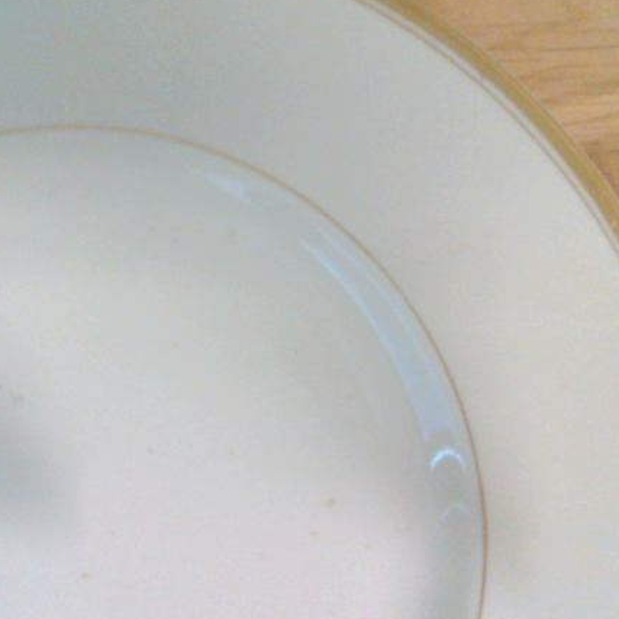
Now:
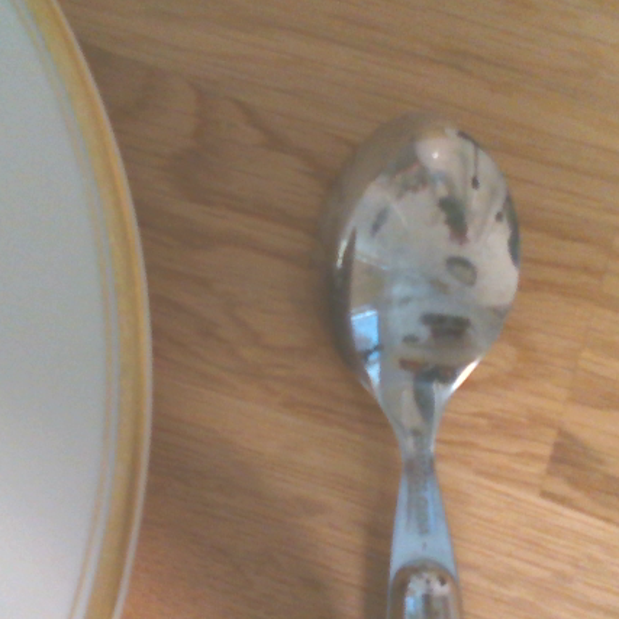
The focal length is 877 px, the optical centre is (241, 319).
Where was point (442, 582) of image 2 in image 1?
out of view
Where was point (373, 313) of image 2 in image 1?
out of view
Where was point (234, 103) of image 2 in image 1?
[614, 152]
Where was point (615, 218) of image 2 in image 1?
out of view
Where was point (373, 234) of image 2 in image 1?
out of view
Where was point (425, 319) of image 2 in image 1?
out of view
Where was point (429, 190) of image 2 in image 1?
out of view
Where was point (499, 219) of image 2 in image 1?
out of view
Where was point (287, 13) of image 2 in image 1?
out of view
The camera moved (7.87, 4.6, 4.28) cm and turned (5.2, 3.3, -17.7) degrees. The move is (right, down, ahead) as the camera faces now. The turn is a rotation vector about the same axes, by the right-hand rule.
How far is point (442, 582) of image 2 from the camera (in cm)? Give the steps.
Match in image 1: out of view, so can't triangulate
Depth by eye ≈ 14.2 cm
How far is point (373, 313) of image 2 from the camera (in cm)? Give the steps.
Match in image 1: out of view, so can't triangulate
Depth by eye ≈ 14.5 cm
